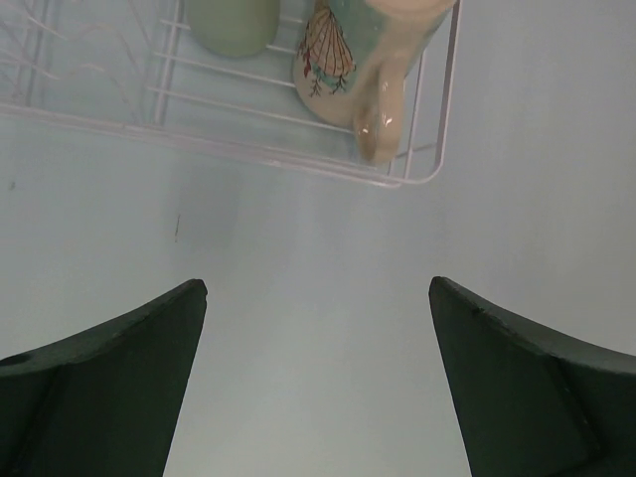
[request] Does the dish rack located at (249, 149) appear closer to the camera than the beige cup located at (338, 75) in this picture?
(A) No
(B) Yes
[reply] (A)
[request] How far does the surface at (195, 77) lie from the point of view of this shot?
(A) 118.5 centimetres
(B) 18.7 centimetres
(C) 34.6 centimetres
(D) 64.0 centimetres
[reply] (C)
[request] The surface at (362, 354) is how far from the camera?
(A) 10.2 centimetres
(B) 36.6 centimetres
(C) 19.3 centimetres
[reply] (B)
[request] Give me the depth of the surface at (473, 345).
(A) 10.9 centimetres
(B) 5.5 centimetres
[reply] (A)
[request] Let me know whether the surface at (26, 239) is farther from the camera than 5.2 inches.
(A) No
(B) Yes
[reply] (B)
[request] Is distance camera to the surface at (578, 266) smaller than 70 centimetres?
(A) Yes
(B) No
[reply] (A)
